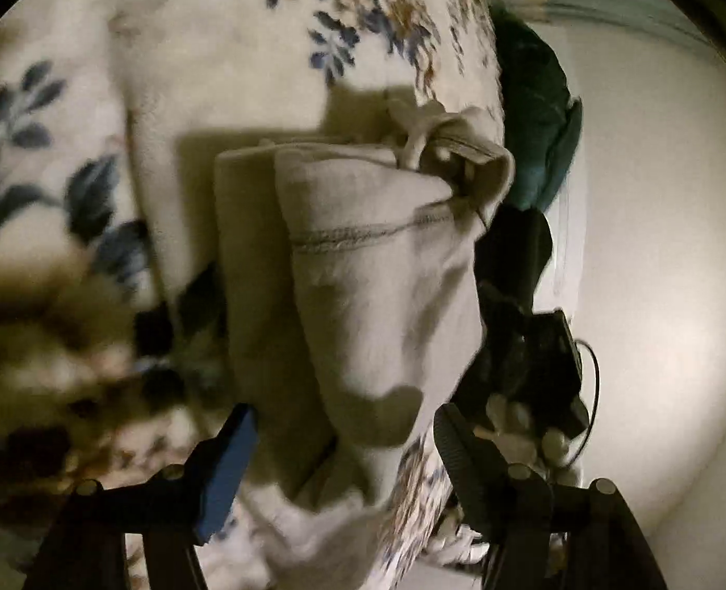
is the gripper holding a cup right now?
no, there's nothing between the gripper's fingers that looks like a cup.

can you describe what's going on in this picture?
a folded beige piece of clothing lies on a cream blanket with a floral print, with two dark gripper fingers reaching in from the bottom. off to the right there's a jumble of dark items, a thin cable and a pale wall. the light is dim and the view looks turned on its side.

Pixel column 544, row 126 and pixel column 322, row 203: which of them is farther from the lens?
pixel column 544, row 126

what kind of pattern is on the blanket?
dark leaves and flowers

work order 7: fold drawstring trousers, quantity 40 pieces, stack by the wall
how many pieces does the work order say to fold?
40 pieces

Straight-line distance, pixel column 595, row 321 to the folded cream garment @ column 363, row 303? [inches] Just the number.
78.3

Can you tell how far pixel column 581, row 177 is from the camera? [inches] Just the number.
51.7

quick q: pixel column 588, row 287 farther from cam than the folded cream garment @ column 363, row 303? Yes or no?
yes

